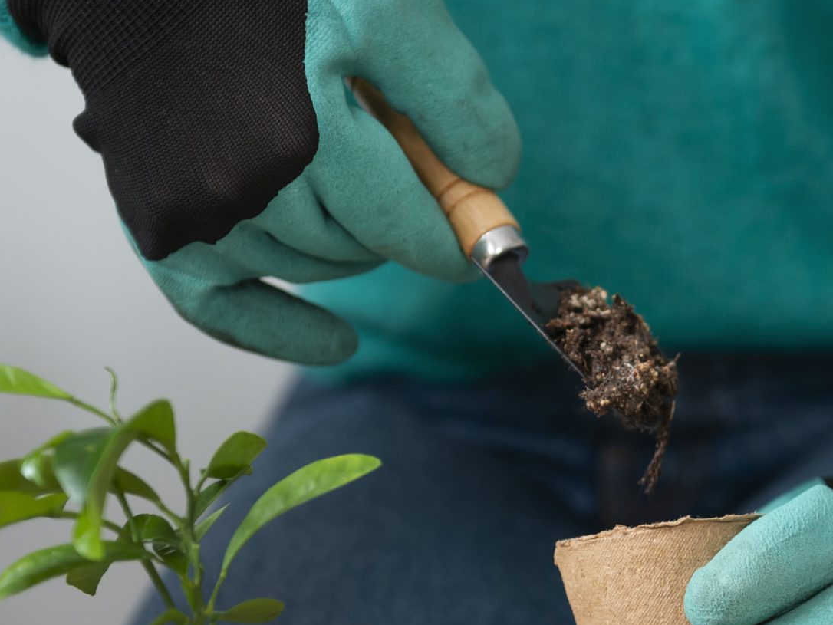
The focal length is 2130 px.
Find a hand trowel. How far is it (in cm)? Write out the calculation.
Location: (473, 220)
Endpoints: (363, 82), (583, 377)
Apparent size = √((583 − 363)² + (377 − 82)²) = 368 px
Physical size ≈ 11.6 cm
Depth = focal length × physical size ÷ apparent size = 2130 × 11.6 ÷ 368 = 67.1 cm
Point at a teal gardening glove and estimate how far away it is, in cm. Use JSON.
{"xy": [251, 94], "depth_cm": 64.8}
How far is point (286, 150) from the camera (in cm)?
64.3
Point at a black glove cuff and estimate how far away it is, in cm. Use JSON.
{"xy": [172, 39], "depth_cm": 65.6}
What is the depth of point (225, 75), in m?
0.650
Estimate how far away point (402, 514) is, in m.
0.886
